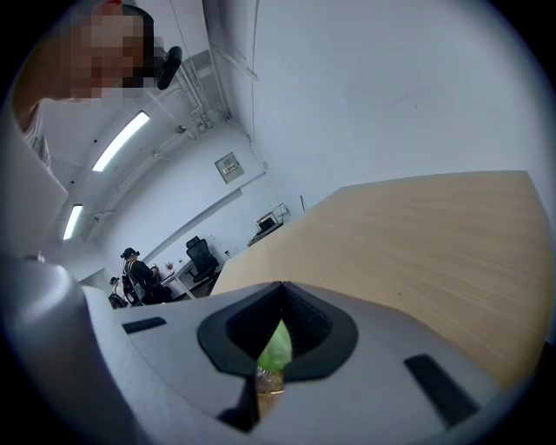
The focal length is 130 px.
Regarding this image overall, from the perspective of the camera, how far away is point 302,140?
3.259 feet

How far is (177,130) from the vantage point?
1631 mm

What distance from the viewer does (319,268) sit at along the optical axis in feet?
1.044

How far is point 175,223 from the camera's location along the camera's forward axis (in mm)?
2483

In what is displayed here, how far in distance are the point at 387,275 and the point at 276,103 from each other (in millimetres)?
1377

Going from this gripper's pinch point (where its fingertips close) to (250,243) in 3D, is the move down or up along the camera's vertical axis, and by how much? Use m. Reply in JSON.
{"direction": "down", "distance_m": 0.439}

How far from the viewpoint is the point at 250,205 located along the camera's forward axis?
279.8 cm

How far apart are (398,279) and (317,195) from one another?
127.9cm

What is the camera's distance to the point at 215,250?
281.7 cm

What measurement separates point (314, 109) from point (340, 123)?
0.216 meters

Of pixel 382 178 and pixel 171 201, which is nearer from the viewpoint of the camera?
pixel 382 178

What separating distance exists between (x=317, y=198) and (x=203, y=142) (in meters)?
2.640

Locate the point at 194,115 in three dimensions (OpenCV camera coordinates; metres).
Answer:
(-1.651, -2.005, 1.818)

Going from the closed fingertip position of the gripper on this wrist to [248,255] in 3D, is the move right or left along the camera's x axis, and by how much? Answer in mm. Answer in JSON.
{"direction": "left", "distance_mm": 174}

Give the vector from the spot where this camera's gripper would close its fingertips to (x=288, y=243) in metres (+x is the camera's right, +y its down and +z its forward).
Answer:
(0.040, 0.046, 0.452)

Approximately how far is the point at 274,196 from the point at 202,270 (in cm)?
215.0

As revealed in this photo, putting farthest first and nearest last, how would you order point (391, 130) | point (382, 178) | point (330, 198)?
point (330, 198) > point (382, 178) > point (391, 130)

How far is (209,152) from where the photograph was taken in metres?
2.381

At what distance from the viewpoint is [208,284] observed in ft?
8.185

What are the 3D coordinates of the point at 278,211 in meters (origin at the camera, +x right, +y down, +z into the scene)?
(-0.062, -0.201, 2.846)

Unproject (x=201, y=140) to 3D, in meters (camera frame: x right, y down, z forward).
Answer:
(-1.709, -1.717, 2.292)

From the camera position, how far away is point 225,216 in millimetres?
2737

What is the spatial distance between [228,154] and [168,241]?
2.455 metres

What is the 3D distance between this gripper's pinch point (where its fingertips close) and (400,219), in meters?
0.371

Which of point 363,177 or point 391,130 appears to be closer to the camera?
point 391,130

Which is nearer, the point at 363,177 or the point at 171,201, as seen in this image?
the point at 363,177

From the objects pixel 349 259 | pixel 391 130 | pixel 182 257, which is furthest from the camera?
pixel 182 257
